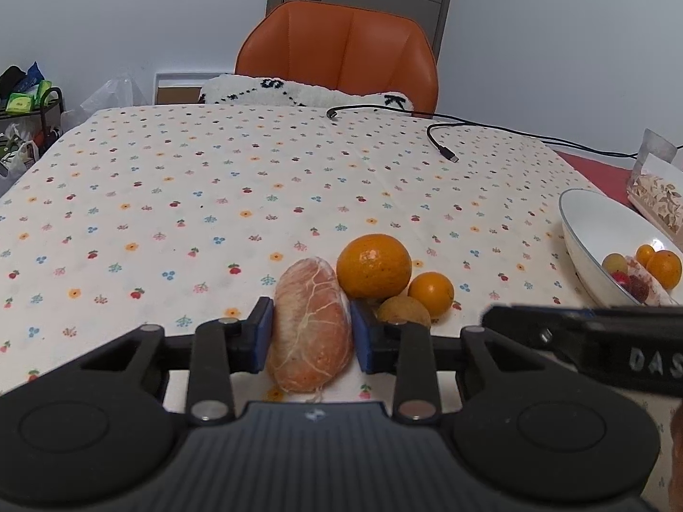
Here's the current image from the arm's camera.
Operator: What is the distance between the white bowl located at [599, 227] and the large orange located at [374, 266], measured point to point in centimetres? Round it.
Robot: roughly 28 centimetres
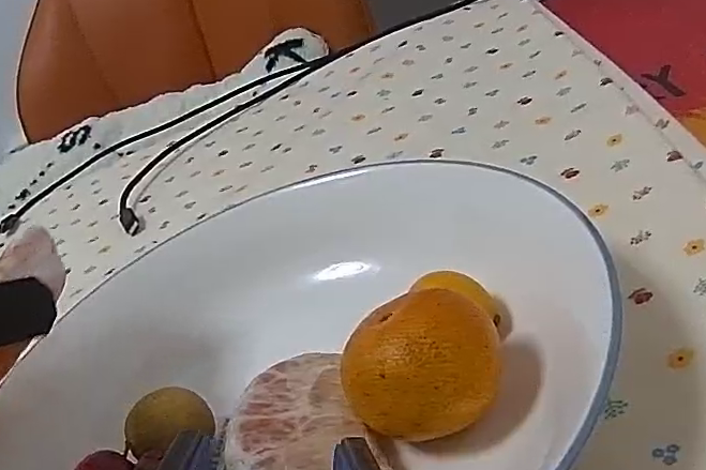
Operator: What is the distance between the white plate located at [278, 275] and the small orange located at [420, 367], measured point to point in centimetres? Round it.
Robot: roughly 11 centimetres
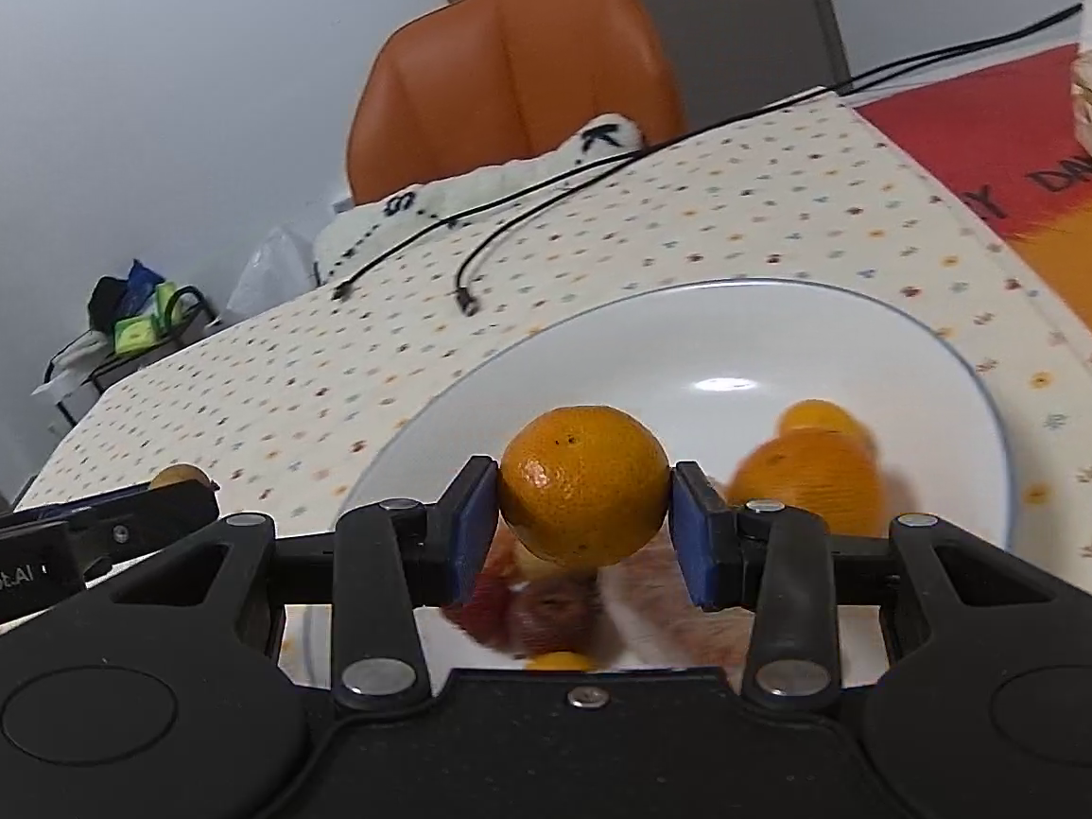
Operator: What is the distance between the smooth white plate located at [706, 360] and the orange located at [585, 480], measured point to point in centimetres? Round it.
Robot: roughly 13 centimetres
